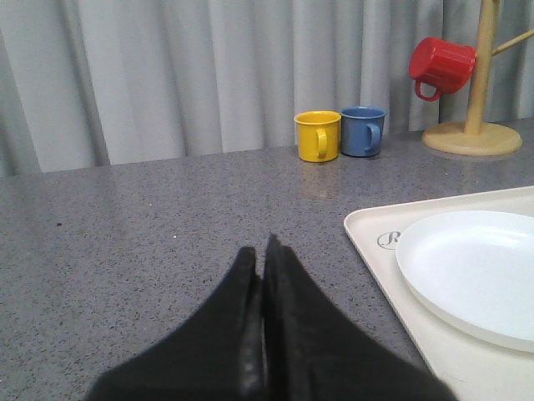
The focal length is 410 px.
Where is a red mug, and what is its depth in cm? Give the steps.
Location: (442, 64)
Endpoints: (409, 63), (469, 78)
Size in the image = √((469 - 409)² + (78 - 63)²) = 62 px
Physical size ≈ 9.3 cm
Depth = focal length × physical size / size in the image = 410 × 9.3 / 62 = 61.5 cm
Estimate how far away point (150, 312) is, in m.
0.36
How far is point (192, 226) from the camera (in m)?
0.50
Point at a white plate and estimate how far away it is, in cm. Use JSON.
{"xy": [465, 262], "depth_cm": 39.5}
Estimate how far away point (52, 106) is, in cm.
67.6
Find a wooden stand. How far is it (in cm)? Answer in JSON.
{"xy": [473, 137], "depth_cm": 69.4}
